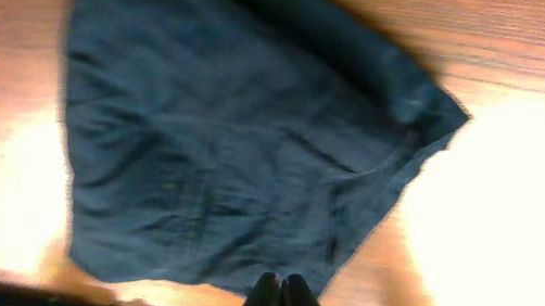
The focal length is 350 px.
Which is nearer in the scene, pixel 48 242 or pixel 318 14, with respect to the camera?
pixel 318 14

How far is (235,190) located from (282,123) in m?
0.074

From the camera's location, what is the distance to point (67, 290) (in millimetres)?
423

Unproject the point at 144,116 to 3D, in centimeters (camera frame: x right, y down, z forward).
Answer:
(-9.0, -2.6, 25.2)

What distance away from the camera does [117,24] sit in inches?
9.09

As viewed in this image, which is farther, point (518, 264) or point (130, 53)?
point (518, 264)

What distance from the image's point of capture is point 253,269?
1.006ft

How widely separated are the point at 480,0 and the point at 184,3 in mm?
180

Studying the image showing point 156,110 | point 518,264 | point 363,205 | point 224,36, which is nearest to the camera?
point 224,36

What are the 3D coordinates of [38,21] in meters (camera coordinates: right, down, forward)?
(-0.171, -0.097, 0.262)

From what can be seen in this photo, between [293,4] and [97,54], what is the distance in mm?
134

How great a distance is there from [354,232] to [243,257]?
0.319 ft

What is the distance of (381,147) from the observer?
0.755 feet

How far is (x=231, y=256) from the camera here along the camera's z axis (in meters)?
0.305

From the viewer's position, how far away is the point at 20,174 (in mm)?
341

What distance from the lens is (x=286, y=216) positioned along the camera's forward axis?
0.281m

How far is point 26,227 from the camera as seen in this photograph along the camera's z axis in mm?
377

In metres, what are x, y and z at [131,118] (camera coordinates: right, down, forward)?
(-0.100, -0.024, 0.254)

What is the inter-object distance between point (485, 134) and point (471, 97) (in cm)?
3.1

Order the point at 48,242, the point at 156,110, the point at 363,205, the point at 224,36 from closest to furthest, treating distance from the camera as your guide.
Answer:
the point at 224,36, the point at 156,110, the point at 363,205, the point at 48,242

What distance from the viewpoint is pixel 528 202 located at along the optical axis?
26.7 centimetres

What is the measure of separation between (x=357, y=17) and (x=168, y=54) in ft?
0.405

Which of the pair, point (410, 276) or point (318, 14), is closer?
point (318, 14)
